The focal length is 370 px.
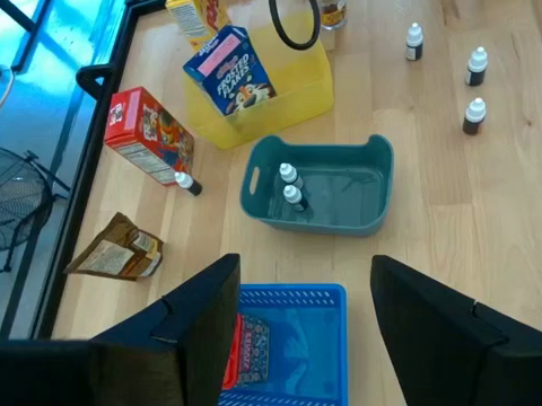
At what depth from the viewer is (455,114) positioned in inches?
16.24

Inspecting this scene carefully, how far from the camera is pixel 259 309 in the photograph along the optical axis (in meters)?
0.393

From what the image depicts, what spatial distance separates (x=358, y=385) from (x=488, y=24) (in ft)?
1.453

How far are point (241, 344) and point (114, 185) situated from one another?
13.78 inches

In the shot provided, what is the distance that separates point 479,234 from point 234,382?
0.269m

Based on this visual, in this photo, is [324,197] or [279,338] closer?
[279,338]

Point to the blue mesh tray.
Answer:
(297, 340)

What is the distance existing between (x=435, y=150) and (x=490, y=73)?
115mm

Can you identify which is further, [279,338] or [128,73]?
[128,73]

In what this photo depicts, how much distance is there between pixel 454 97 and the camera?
0.421m

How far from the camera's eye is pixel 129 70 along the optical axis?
2.135 ft

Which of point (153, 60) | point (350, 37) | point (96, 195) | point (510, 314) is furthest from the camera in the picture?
point (153, 60)

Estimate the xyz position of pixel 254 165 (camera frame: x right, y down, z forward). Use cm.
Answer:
(-1.9, -4.3, 41.6)

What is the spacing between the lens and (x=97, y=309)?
0.474 metres

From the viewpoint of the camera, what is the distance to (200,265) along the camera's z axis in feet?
1.472

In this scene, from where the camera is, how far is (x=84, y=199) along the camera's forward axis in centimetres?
55.5

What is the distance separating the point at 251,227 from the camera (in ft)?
1.464

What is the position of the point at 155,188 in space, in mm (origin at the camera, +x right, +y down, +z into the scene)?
(-166, -20, 522)
